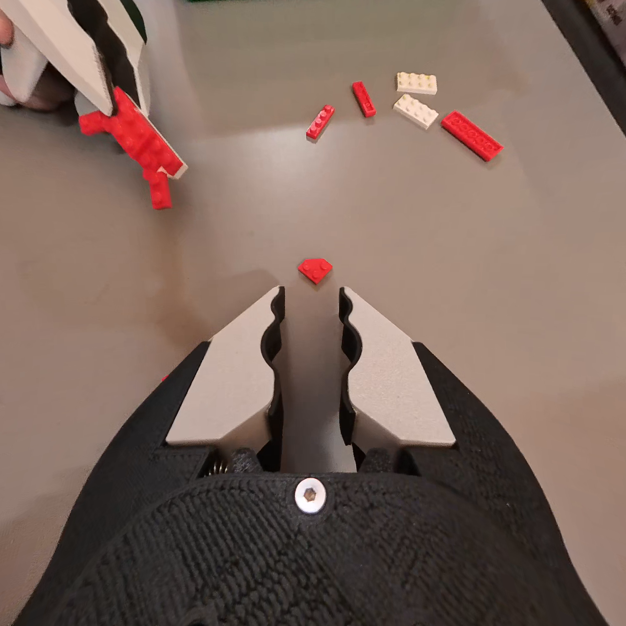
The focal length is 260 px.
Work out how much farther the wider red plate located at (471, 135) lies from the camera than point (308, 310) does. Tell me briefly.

Something like 39 mm.

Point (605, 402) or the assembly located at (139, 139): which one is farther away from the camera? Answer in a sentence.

I think point (605, 402).

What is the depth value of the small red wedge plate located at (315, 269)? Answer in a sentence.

It's 166 mm away.

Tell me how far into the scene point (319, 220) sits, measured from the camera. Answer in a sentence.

That's 180 mm.

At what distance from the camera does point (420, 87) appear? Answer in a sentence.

That's 213 mm.

